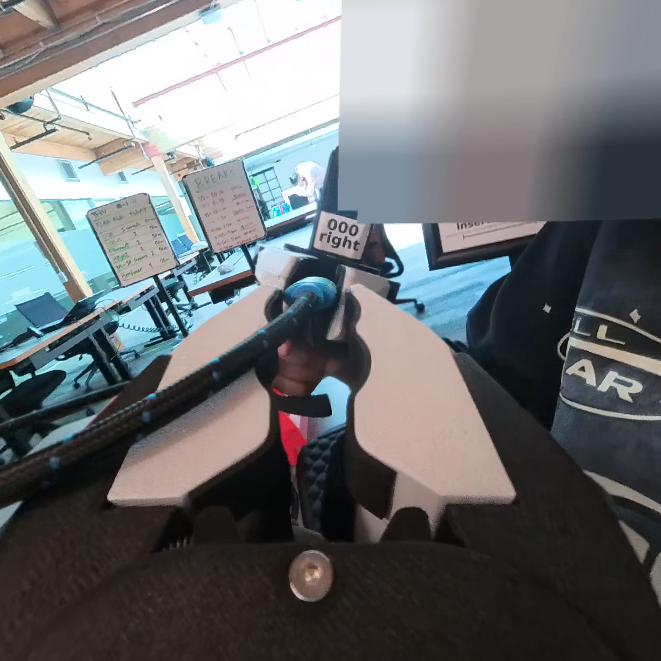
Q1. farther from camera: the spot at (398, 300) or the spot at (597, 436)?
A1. The spot at (398, 300).

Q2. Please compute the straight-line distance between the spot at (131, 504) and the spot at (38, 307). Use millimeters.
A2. 4574 mm.

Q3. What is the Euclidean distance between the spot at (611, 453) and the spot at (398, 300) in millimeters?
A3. 2672 mm.

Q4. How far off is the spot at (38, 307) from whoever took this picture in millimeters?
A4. 3603 mm.

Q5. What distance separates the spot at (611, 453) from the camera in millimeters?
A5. 227 mm.

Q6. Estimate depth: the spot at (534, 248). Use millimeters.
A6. 345 mm.

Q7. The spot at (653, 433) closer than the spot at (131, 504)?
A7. No.

